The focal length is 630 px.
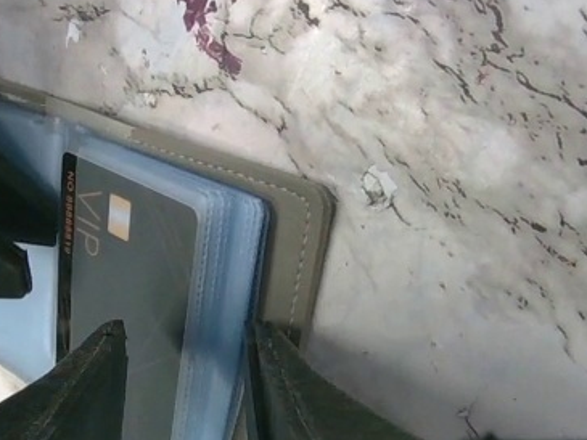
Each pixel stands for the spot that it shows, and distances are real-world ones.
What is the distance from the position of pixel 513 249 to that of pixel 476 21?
4.1cm

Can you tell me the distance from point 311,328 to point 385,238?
1.18 inches

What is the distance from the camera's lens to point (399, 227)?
0.429ft

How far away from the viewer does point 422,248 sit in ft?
0.42

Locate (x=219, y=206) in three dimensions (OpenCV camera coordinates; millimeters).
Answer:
(-17, -3, 143)

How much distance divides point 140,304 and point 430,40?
0.10 m

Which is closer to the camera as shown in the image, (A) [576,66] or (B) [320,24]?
(A) [576,66]

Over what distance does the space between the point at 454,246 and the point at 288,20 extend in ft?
0.19

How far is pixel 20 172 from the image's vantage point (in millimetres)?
182

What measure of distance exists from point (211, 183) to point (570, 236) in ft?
0.25

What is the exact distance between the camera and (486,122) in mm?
118

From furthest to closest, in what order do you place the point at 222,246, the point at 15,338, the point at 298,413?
the point at 15,338
the point at 222,246
the point at 298,413

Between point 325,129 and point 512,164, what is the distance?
38 millimetres

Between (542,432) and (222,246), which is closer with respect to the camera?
(542,432)

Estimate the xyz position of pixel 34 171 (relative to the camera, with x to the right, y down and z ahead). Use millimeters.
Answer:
(-81, -15, 189)

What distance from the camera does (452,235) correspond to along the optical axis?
12.5cm

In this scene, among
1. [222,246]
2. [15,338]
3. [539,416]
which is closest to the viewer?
[539,416]

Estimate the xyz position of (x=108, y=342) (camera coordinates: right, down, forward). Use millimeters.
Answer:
(-38, 25, 125)

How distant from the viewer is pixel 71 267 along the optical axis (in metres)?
0.18

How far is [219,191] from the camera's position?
5.68 inches

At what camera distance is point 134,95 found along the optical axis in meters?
0.17

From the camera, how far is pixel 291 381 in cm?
10.3

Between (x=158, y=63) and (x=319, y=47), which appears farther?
(x=158, y=63)
